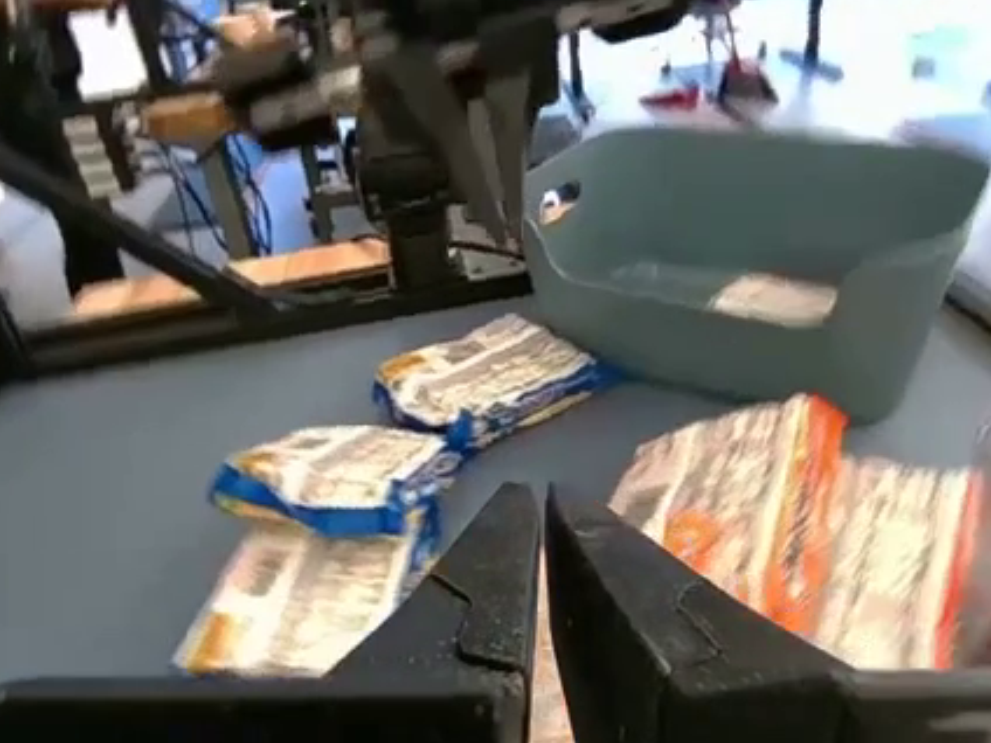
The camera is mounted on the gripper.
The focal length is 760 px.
Between the packet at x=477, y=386 and the teal-green bin at x=711, y=206, which one has the shorter length in reality?
Answer:
the packet
Quick one: in the image, is the packet right of the teal-green bin at x=711, y=206 or left of it?
Answer:
left
In the camera image, is the packet up or down from the teal-green bin at x=711, y=206?
Answer:
down
